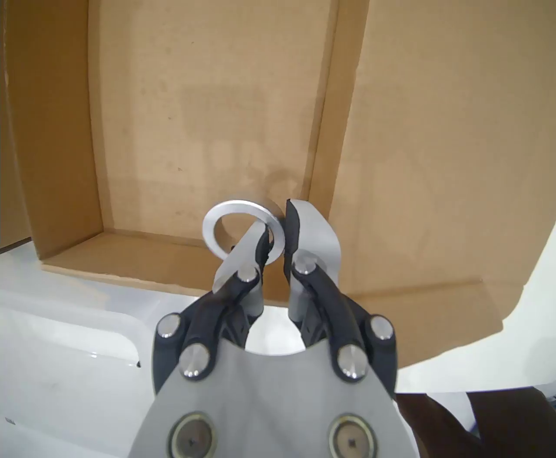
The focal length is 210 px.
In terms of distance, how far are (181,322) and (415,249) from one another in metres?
0.160

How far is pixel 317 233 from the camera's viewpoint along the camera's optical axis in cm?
9.9

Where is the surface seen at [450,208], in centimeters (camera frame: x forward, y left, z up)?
(15.0, -13.0, 0.9)

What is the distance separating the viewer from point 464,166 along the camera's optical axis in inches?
5.52

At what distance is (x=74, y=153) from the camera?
0.539ft

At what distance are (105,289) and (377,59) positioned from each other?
1.062 ft

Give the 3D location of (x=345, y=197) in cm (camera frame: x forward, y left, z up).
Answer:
(12.4, -4.1, 1.4)

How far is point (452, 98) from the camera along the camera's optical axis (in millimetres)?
120

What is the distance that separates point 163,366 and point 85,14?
0.843 feet

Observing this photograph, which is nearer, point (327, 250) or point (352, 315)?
point (352, 315)

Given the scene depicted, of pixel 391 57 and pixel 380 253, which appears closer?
pixel 391 57

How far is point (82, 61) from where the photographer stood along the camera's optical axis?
15.3 cm

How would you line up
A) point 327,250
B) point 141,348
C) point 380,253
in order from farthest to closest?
point 141,348 → point 380,253 → point 327,250

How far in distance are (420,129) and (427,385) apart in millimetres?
346

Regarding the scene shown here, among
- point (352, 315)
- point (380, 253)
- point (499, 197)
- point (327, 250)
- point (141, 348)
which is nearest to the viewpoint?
point (352, 315)

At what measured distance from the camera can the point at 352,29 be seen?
113 millimetres

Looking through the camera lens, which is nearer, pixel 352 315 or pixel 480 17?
pixel 352 315

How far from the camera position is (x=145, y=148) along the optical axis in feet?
0.590

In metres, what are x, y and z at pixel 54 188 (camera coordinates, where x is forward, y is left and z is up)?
(0.151, 0.176, 0.025)

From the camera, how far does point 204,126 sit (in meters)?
0.173

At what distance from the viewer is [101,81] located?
162 mm

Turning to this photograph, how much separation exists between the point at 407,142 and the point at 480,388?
1.338ft

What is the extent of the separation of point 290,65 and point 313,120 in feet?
0.146
